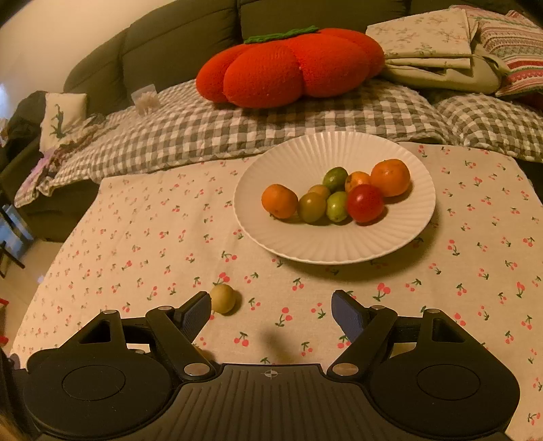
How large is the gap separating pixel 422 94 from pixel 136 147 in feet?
1.985

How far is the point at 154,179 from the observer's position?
0.422 meters

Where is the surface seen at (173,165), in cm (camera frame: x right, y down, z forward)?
(-17.5, -12.3, 41.3)

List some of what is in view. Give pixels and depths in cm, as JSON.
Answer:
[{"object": "grey checked blanket", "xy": [204, 132], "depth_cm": 39.6}, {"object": "white ribbed plate", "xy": [288, 159], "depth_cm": 30.8}, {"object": "pale yellow fruit", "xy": [222, 299], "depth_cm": 21.3}, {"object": "red pumpkin-shaped cushion", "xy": [288, 68], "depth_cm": 30.4}]

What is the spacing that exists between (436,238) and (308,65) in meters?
0.283

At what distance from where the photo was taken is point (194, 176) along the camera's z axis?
0.391 m

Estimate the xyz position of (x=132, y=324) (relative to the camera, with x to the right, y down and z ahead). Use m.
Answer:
(-0.051, 0.033, 0.078)

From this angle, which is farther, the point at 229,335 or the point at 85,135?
the point at 85,135

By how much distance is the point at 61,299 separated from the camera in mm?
278

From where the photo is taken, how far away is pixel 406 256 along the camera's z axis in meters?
0.212

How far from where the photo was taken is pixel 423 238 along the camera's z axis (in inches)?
8.61

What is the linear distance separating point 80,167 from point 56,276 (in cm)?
35.2

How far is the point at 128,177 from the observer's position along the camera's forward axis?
44.8 centimetres

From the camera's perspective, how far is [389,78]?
0.417 m

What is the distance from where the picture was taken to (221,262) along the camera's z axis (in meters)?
0.259

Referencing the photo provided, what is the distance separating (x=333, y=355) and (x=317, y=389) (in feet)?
0.452

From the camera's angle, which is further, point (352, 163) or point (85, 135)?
point (85, 135)

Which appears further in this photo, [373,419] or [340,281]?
[340,281]
